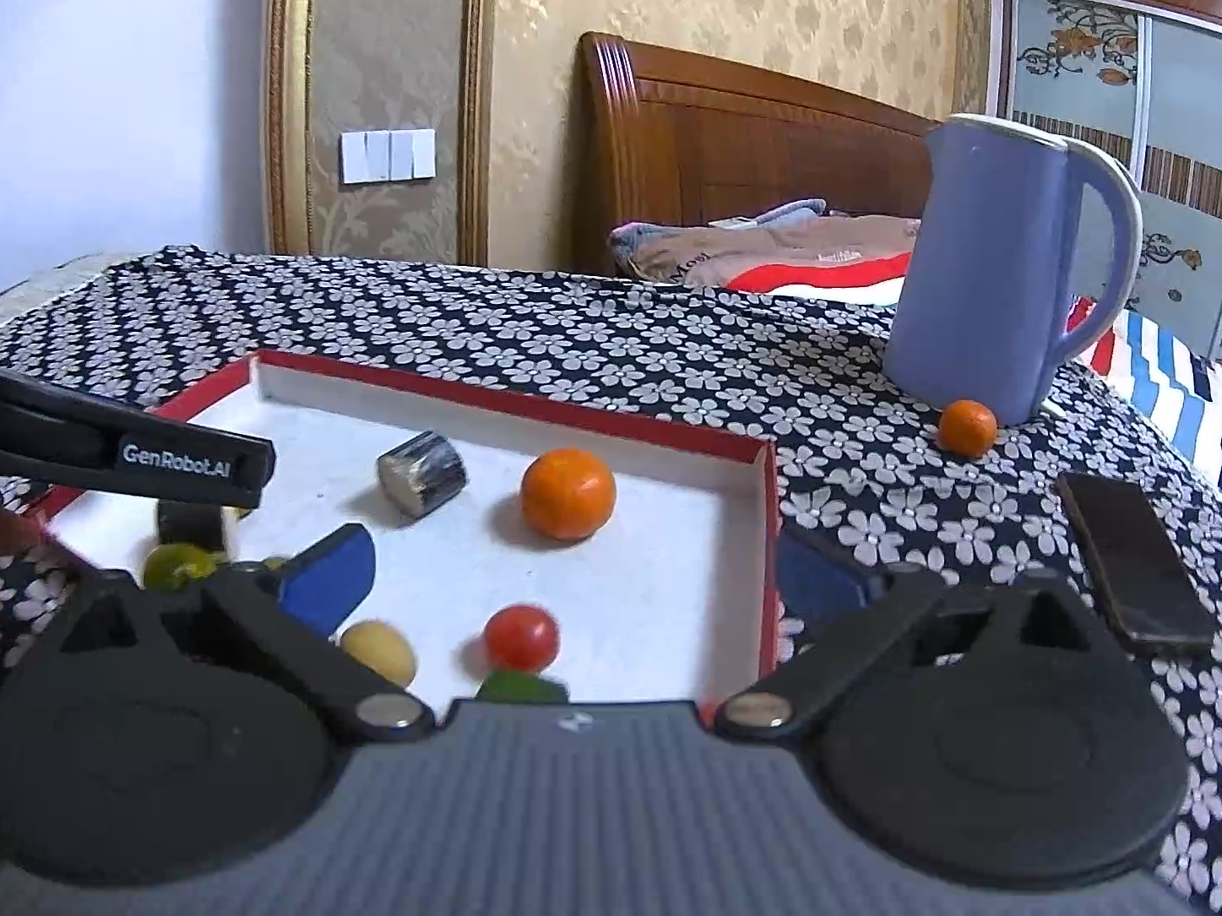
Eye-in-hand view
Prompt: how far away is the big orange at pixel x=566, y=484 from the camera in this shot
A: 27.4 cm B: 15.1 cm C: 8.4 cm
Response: A

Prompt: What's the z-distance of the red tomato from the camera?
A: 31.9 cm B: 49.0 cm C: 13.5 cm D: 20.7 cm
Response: D

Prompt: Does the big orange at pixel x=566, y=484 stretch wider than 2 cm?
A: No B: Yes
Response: B

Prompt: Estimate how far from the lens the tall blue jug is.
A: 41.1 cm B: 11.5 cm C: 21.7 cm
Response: A

